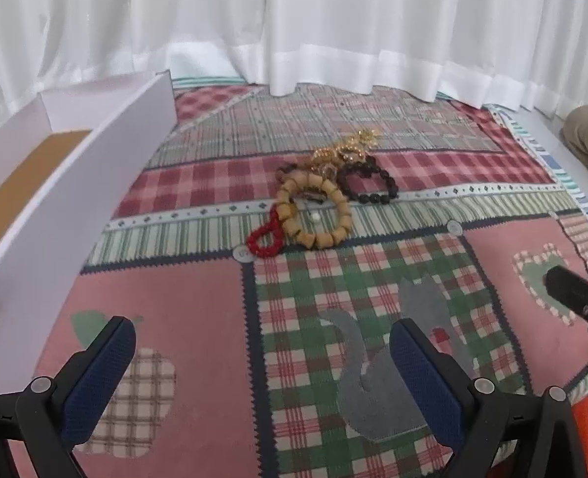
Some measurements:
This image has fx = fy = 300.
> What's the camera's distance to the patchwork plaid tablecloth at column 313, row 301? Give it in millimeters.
262 millimetres.
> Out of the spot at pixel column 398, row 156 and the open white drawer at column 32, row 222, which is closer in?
The open white drawer at column 32, row 222.
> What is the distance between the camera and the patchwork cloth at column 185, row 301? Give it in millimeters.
251 millimetres.
